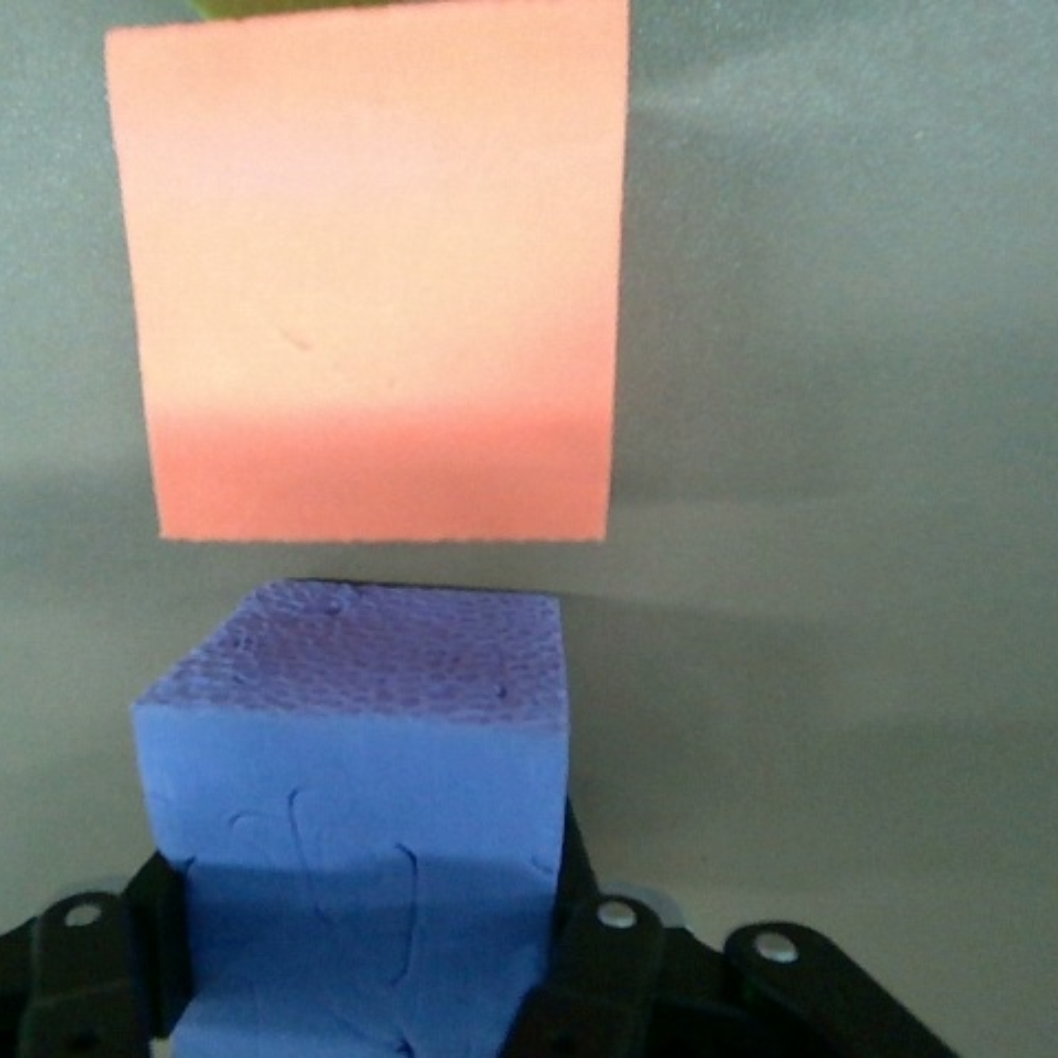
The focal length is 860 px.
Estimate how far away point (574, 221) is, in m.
0.097
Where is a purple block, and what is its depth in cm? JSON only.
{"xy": [353, 739], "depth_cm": 11.0}
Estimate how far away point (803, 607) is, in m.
0.165
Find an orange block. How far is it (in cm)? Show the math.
Position in the image: (386, 289)
Edges: (131, 271), (618, 271)
Span in the image = 618 - 131 = 487 px
True span ≈ 5.8 cm
Distance = focal length * true span / span in the image = 860 * 5.8 / 487 = 10.2 cm
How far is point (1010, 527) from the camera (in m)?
0.157
